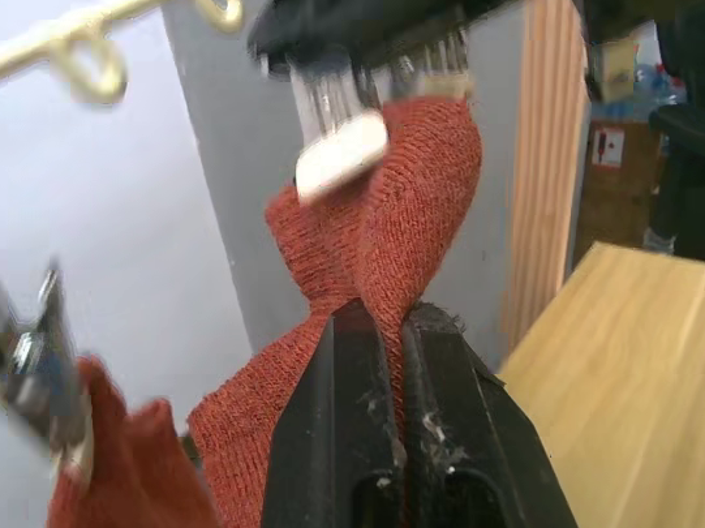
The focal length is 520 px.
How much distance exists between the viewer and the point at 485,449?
6.1cm

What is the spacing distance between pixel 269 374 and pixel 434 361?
0.047 metres

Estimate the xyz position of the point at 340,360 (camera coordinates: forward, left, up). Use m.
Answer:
(0.073, 0.002, -0.014)

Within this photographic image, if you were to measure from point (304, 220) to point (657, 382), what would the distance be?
0.995ft

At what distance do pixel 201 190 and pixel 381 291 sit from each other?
967 millimetres

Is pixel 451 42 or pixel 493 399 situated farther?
pixel 451 42

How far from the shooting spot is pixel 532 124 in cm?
37.1

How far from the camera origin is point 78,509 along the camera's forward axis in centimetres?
13.6

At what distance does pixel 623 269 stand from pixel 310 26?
0.421 metres

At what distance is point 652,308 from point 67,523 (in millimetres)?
406

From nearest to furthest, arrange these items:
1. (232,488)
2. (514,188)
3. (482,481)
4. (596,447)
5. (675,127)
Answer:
1. (482,481)
2. (232,488)
3. (596,447)
4. (514,188)
5. (675,127)

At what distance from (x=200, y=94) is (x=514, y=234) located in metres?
0.673

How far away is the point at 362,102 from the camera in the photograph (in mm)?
116

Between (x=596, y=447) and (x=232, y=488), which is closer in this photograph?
(x=232, y=488)

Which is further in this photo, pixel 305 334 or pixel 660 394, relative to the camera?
pixel 660 394

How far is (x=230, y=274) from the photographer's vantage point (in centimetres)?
110.9

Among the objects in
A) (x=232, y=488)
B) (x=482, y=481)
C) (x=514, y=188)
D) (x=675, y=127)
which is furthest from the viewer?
(x=675, y=127)

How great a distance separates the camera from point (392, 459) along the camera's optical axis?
2.34 inches

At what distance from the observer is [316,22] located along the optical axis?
115mm

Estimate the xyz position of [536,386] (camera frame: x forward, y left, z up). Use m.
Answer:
(0.330, -0.118, -0.079)

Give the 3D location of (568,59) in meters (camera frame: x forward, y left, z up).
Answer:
(0.343, -0.144, 0.136)

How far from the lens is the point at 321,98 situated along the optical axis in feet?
0.400

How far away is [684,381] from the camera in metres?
0.325
